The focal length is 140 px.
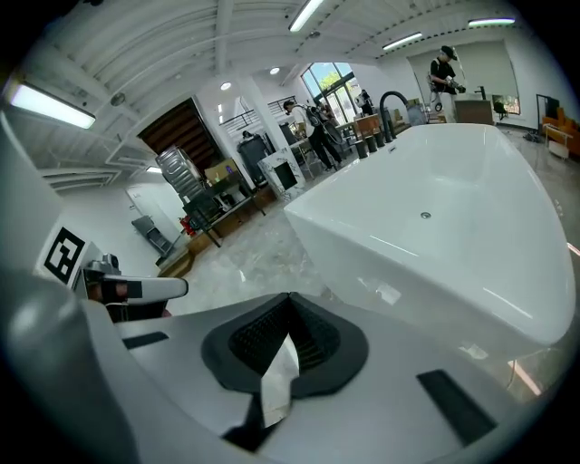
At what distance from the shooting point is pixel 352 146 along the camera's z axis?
3.064 m

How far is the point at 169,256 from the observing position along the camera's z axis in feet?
7.969

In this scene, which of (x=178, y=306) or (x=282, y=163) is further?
(x=282, y=163)

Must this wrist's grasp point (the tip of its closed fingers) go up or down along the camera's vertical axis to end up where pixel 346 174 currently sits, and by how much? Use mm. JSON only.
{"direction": "up", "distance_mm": 273}

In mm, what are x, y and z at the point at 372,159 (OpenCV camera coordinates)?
(379, -321, 549)

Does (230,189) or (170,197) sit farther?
(170,197)

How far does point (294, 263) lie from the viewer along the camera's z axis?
41.29 inches

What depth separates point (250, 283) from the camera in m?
1.086

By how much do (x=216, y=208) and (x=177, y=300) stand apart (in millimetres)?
1697

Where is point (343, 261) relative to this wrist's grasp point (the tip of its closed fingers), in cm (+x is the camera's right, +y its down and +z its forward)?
(14.7, 3.6, 23.7)

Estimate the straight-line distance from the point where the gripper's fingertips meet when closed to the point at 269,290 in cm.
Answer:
93.9

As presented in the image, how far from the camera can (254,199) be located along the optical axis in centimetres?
211.2

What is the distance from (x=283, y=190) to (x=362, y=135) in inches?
113.38

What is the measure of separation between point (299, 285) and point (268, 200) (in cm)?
199.8

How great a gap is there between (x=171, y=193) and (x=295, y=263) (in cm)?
603.8

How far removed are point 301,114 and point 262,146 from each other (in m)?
0.952

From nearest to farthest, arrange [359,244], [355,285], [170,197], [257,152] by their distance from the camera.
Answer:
[359,244], [355,285], [257,152], [170,197]

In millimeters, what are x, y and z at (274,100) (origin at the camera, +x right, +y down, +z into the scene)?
(-929, -7106, 5988)

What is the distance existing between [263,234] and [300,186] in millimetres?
1149

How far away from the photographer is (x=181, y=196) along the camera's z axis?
210.7 centimetres

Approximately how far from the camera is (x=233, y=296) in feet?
3.412

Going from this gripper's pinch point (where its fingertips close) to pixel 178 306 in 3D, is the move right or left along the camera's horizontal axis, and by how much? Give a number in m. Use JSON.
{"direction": "left", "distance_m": 1.348}

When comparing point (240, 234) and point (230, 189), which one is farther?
point (230, 189)

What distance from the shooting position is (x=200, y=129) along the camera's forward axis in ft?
7.927

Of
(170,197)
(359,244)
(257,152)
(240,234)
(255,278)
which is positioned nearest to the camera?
(359,244)

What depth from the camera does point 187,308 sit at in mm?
1153

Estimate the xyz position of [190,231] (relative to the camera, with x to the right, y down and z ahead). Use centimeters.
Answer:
(-208.5, 8.0, 249.7)
